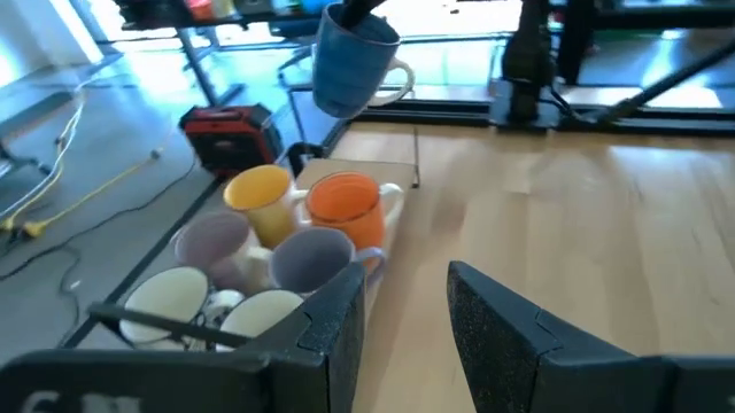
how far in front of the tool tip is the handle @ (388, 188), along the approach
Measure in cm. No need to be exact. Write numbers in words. Thirty-four centimetres
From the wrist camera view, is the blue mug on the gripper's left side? Yes
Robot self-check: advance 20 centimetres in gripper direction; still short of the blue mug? Yes
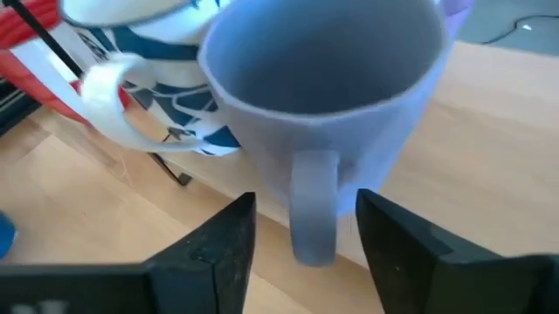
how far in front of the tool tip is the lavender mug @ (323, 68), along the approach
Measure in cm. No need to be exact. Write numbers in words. Six centimetres
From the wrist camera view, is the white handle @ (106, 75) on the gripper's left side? Yes
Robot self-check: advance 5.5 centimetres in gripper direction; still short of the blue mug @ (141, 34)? No
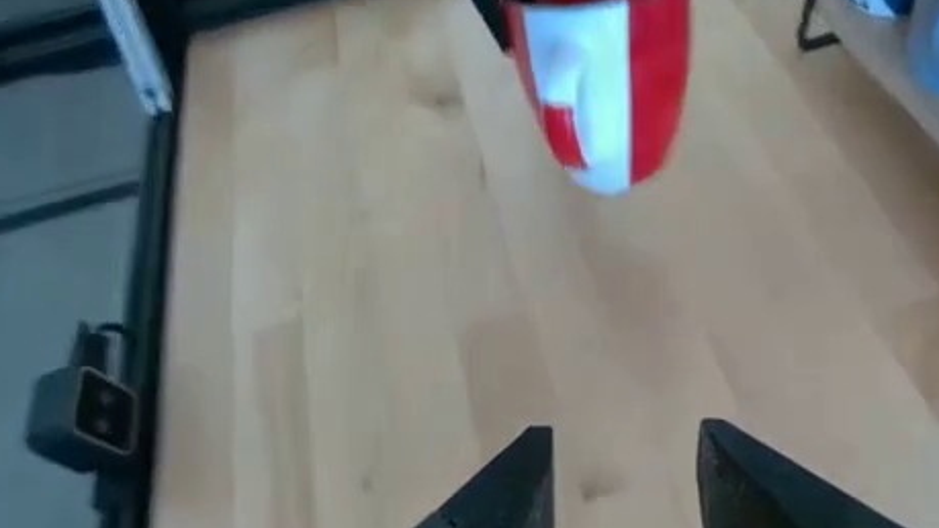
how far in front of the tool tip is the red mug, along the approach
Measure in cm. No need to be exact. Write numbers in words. Nineteen centimetres
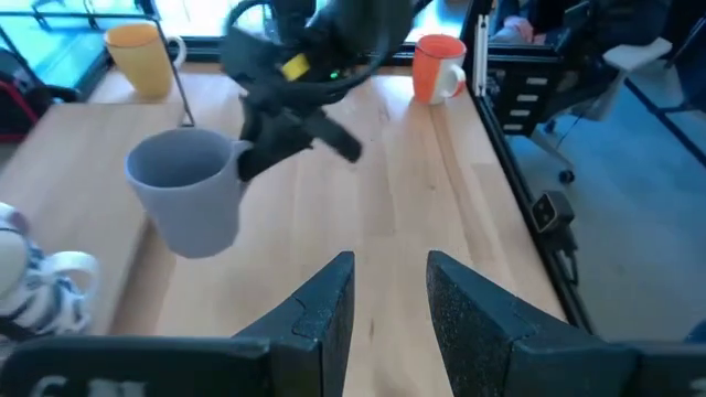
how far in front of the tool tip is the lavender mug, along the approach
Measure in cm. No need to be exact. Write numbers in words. Seventeen centimetres
